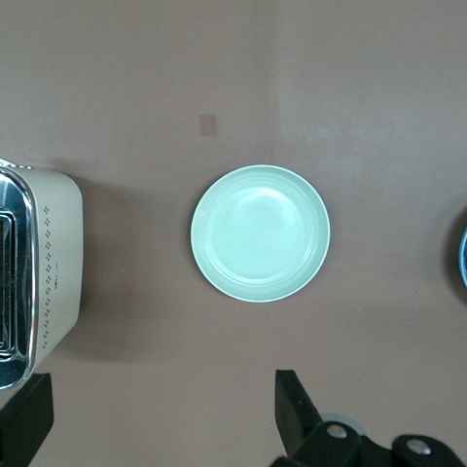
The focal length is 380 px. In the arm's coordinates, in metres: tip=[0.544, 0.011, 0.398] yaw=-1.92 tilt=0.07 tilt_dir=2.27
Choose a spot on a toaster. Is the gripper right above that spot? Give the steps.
Toaster: pixel (13, 216)
Where the gripper would land: (191, 242)
Gap right in the image ≈ -0.178 m
Gap up in the image ≈ 0.054 m
Image right, in the arm's axes = (cos(yaw), sin(yaw)) = (cos(-1.92), sin(-1.92)) = (-0.342, -0.940)
Image up, in the arm's axes = (-sin(yaw), cos(yaw)) = (0.940, -0.342)
Move = gap right · image right + gap up · image up = -0.178 · (-0.342, -0.940) + 0.054 · (0.940, -0.342) = (0.112, 0.149) m
Target = tip + move = (0.544, 0.011) + (0.112, 0.149) = (0.656, 0.160) m
Distance to move = √(0.112² + 0.149²) = 0.186 m
Lined up (within 0.02 m)? 0.186 ≥ 0.02, so no
